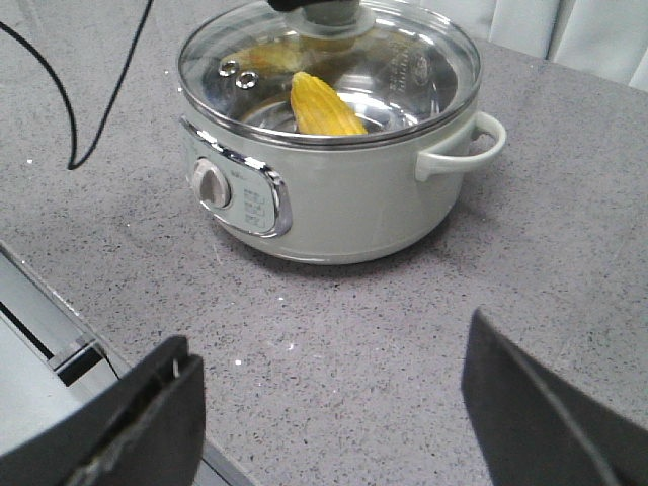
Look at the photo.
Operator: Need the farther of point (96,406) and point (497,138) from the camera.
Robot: It's point (497,138).
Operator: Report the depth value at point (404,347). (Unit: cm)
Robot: Roughly 37.2 cm from the viewpoint.
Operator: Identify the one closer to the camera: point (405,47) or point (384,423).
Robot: Point (384,423) is nearer.
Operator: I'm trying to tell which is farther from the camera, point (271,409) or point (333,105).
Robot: point (333,105)
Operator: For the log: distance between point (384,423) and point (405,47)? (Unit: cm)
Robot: Around 32.5 cm, point to point.
